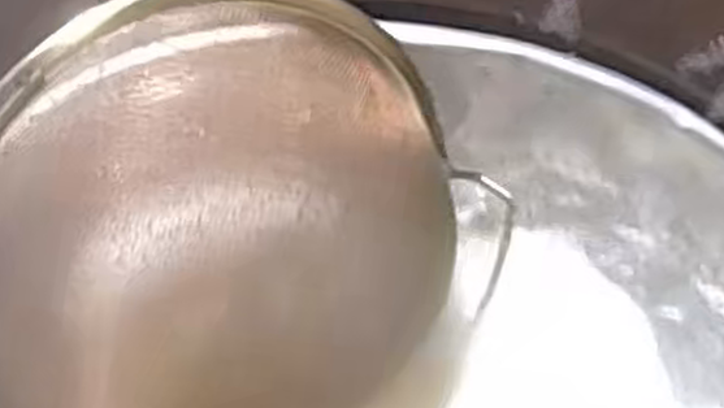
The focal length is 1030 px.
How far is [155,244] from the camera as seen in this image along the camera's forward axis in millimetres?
543

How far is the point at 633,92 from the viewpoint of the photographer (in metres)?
0.567

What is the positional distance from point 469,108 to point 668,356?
184 mm

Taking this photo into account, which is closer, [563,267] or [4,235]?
[4,235]

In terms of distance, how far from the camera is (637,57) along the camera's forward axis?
0.578 m

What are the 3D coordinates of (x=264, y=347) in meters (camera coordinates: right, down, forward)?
(-0.053, 0.078, 0.554)

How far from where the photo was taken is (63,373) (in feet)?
1.750

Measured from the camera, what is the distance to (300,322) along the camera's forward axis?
1.825ft

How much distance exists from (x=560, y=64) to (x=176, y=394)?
0.271 m

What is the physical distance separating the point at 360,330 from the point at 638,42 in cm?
21.2

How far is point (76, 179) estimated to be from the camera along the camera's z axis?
528 mm

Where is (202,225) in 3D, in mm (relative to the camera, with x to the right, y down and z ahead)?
(-86, 12, 546)

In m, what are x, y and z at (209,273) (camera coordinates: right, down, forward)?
(-0.083, 0.038, 0.551)

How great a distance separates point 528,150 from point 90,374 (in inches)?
10.79

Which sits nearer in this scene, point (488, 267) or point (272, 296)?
point (272, 296)

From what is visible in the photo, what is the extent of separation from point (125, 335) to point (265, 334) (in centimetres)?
7.6

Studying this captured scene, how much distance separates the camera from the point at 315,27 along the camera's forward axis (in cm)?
49.1

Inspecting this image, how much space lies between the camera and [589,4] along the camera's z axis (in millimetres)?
561

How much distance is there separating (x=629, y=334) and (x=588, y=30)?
180 mm

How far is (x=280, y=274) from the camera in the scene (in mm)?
555

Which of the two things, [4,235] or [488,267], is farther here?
[488,267]
